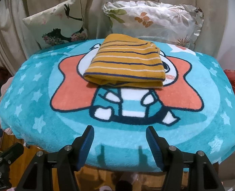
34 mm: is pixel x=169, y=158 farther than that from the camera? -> Yes
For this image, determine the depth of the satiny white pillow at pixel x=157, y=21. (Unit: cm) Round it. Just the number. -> 35
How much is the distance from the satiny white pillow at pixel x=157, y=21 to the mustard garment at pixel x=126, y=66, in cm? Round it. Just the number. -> 31
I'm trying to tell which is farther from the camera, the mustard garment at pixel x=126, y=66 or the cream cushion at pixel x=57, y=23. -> cream cushion
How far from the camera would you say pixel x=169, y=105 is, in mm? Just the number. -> 231
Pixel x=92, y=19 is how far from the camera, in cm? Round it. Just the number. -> 42
